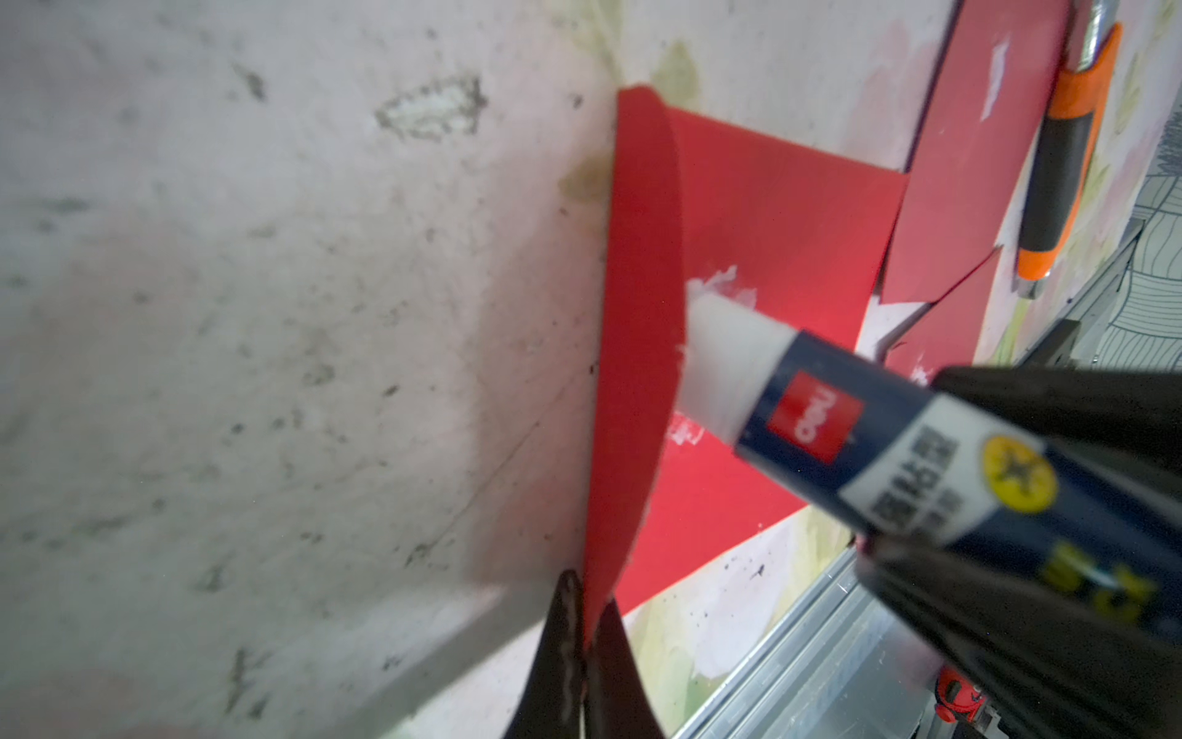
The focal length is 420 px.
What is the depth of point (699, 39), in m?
0.075
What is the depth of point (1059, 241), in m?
0.203
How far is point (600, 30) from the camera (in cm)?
6.5
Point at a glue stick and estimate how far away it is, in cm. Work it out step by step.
Pixel: (900, 457)
Endpoints: (906, 536), (965, 402)
Size in pixels = √((965 − 906)² + (536 − 402)²) = 146 px
True size ≈ 2.0 cm
Distance from the camera = focal length × true size ÷ size in pixels = 420 × 2.0 ÷ 146 = 5.8 cm
